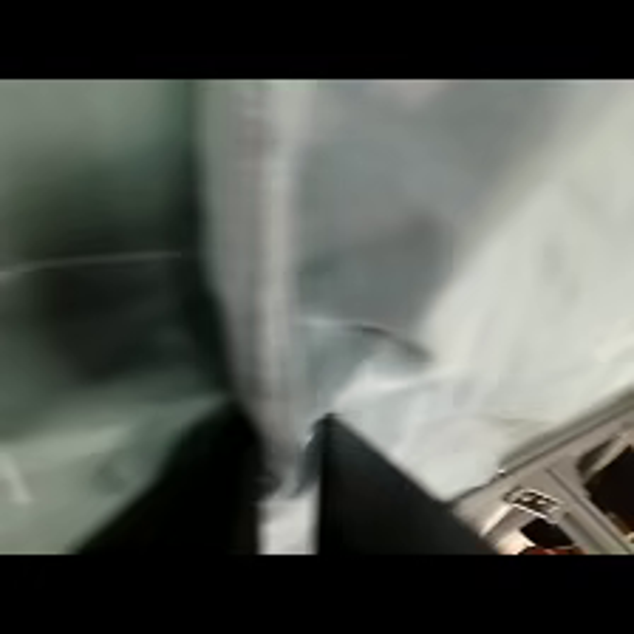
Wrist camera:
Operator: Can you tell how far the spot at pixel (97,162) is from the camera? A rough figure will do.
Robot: 9 cm
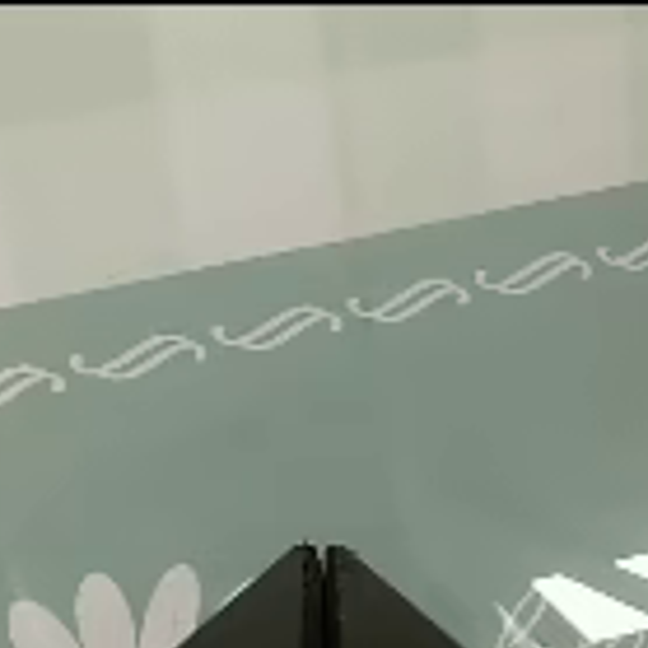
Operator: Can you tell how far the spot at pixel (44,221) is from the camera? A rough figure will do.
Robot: 26 cm
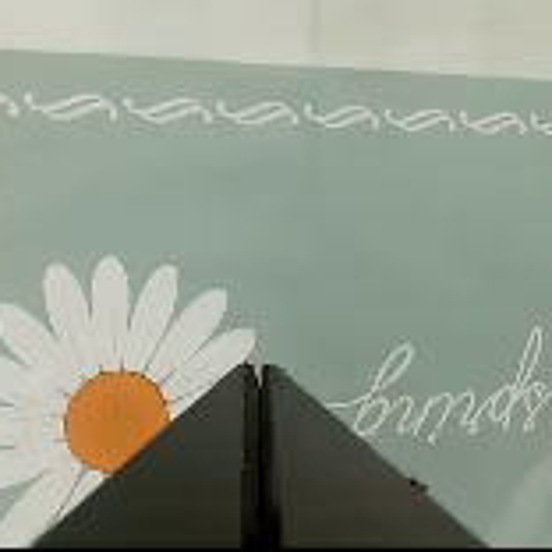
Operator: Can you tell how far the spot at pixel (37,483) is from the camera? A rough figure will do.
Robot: 30 cm
